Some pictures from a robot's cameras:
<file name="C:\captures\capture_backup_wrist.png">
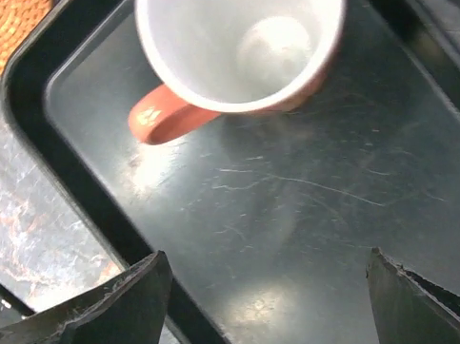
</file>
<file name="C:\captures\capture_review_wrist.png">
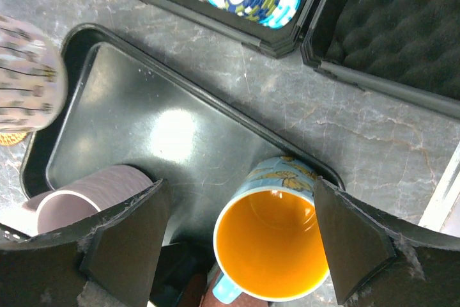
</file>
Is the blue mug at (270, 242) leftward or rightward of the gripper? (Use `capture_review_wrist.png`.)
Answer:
right
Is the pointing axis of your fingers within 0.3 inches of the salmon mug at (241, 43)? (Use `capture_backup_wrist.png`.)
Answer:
no
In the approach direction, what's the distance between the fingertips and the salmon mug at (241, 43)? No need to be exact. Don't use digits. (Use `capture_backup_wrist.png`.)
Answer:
seven inches
